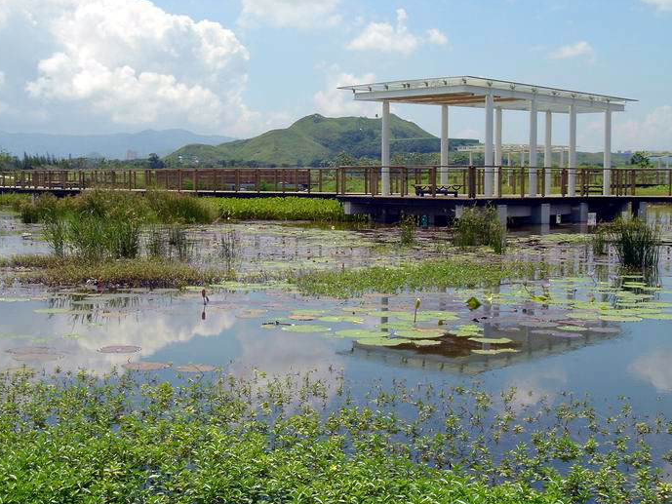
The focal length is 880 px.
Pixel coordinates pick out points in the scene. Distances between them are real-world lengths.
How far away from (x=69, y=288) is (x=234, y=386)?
593cm

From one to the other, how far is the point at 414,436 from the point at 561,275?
26.7 ft

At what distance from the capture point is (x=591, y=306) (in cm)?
1023

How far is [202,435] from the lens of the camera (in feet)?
17.5

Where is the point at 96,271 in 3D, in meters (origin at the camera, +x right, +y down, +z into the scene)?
(-3.40, 0.28, 12.47)

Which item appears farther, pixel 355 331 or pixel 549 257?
pixel 549 257

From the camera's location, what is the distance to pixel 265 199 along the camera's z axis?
29231mm

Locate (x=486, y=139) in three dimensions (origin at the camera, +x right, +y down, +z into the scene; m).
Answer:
(4.09, -3.06, 24.04)

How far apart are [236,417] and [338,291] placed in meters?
5.46

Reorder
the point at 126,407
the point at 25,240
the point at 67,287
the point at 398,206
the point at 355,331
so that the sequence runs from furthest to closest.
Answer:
the point at 398,206 > the point at 25,240 > the point at 67,287 > the point at 355,331 > the point at 126,407

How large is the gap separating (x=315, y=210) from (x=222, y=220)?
2.80m

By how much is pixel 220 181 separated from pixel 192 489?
30.5m

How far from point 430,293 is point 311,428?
5911 millimetres

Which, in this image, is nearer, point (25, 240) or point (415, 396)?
point (415, 396)

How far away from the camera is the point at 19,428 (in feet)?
18.3

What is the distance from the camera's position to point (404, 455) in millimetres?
5133

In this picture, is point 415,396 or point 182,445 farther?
point 415,396

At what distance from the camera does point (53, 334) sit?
869 cm

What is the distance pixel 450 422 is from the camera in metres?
5.73

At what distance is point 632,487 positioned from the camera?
15.7 feet

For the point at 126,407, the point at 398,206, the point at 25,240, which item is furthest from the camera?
the point at 398,206

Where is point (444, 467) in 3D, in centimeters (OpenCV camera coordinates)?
(62, 123, 506)

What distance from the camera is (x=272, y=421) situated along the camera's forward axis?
5.81 m
